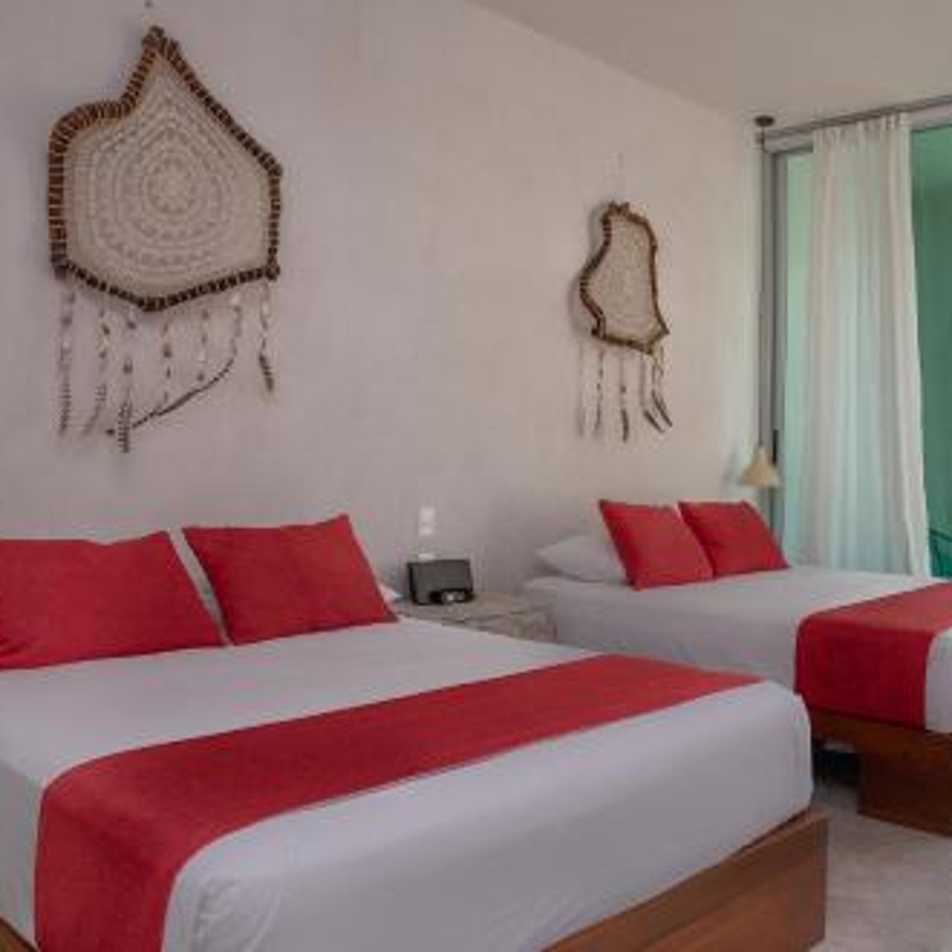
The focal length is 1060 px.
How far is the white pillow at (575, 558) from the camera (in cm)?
420.7
